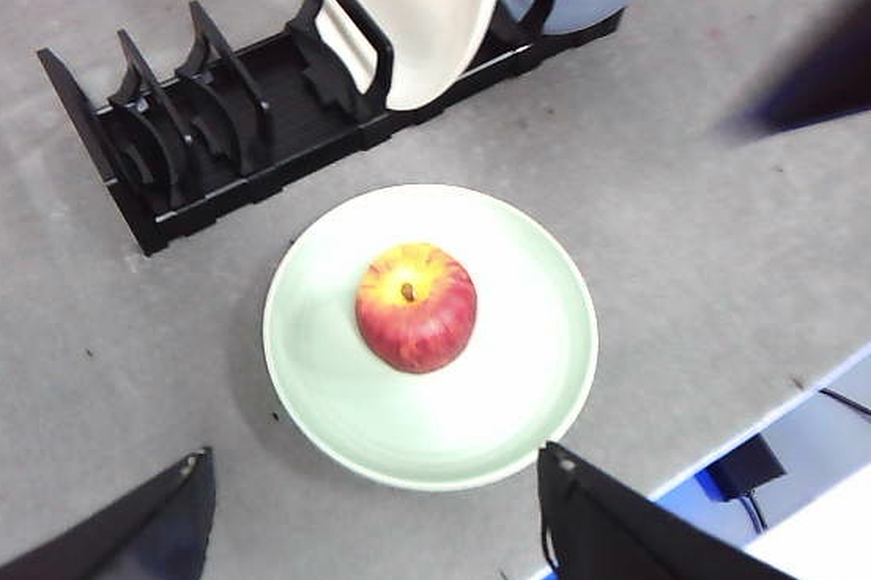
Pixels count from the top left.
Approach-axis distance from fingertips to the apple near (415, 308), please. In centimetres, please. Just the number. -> 25.3
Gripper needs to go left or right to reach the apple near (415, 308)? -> right
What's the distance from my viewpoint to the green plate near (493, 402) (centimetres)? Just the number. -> 42.7
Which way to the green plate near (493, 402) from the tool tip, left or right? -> right
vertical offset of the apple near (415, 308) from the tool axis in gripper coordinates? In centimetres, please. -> down 5.6
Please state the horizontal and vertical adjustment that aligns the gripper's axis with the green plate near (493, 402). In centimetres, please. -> right 6.9; down 12.2
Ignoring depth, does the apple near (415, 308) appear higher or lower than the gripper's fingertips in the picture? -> higher
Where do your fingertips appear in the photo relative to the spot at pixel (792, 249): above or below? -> below
